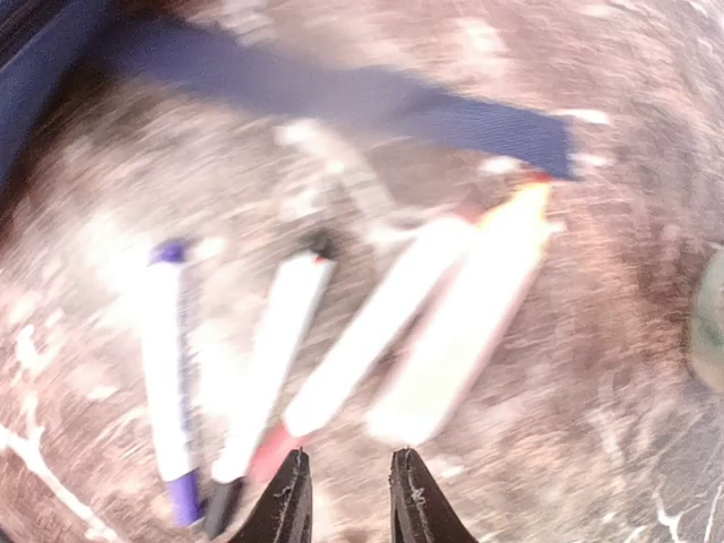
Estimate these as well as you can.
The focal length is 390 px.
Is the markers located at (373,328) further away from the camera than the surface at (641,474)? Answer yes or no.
No
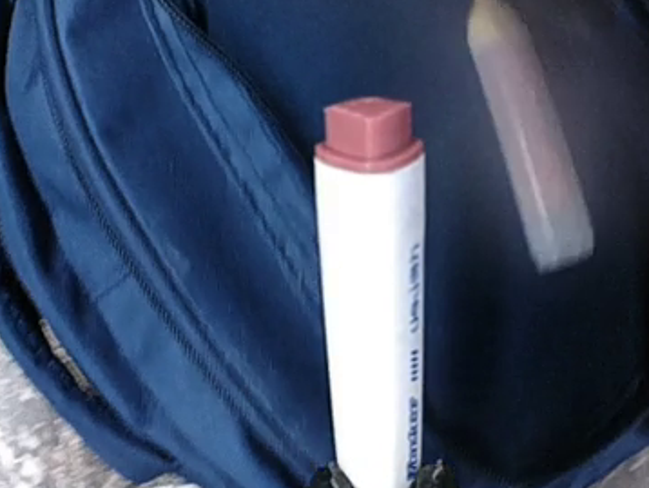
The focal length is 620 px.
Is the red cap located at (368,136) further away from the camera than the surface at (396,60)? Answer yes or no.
No
